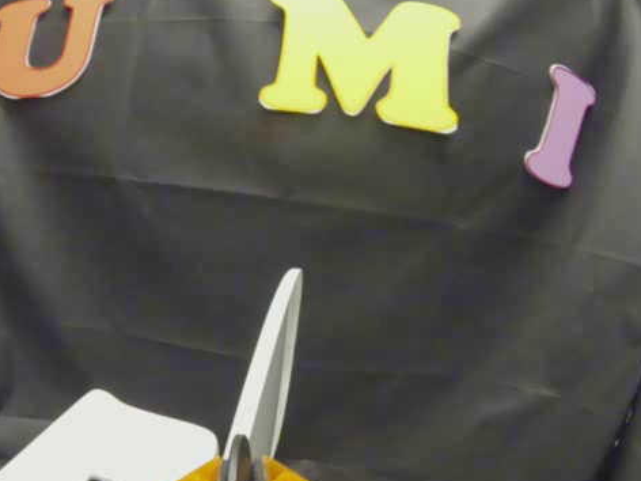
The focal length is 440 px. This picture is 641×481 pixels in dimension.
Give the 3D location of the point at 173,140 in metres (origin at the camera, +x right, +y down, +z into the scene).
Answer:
(-0.310, -0.257, 0.894)

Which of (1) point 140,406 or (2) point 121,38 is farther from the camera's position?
(1) point 140,406

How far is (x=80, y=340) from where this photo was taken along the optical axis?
1.004 m

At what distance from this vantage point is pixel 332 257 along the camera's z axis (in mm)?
939

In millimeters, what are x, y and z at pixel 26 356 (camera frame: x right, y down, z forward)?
(-856, 376, 1029)

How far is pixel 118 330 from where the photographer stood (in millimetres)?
993

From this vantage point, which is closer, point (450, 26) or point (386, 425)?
point (450, 26)

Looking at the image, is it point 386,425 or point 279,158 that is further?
point 386,425

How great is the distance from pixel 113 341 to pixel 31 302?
0.271m

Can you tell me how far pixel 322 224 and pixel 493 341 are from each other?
51.8 cm

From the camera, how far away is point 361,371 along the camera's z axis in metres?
0.997

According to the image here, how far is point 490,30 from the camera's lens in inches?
31.98

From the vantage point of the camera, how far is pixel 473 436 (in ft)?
3.300

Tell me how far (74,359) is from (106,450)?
781 mm

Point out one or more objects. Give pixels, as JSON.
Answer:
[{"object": "toilet lid", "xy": [273, 366]}]

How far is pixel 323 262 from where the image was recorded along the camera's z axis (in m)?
0.942

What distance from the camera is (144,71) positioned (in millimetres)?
861

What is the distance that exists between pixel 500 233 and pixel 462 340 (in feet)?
0.977
